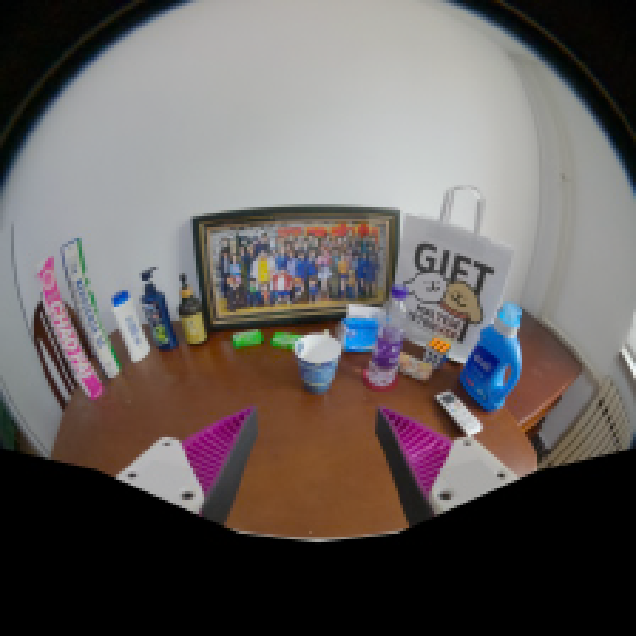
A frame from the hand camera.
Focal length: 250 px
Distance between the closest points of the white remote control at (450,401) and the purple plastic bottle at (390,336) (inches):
4 in
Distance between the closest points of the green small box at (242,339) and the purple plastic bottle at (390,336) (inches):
11 in
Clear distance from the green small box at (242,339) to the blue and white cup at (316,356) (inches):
7 in
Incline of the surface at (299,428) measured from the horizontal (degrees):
0 deg
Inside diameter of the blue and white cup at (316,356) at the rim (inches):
4 in
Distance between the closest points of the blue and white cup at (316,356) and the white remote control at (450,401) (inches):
9 in
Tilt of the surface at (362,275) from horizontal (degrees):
79 deg
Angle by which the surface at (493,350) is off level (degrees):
86 deg
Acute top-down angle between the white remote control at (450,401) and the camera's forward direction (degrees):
23 deg
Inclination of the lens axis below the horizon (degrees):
32 deg
